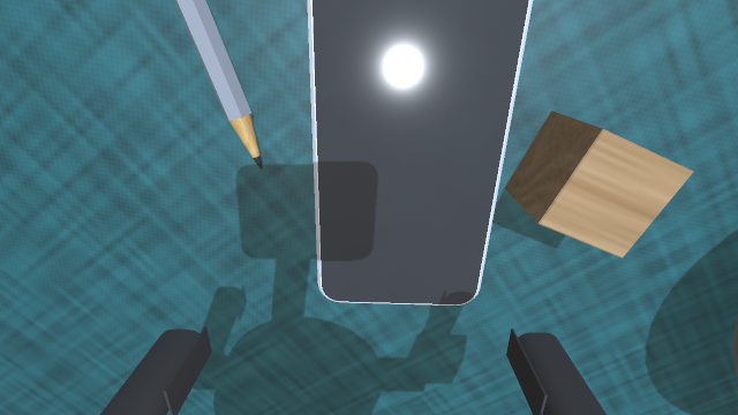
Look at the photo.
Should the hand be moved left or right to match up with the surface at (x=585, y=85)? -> Right, as far as I can tell.
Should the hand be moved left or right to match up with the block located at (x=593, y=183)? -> Right, as far as I can tell.
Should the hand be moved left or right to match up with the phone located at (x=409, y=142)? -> Right, as far as I can tell.
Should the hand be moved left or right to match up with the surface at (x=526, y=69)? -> Right, as far as I can tell.
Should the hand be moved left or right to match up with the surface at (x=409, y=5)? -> Right, as far as I can tell.
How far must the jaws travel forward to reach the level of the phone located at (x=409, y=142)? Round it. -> Roughly 0.05 metres.
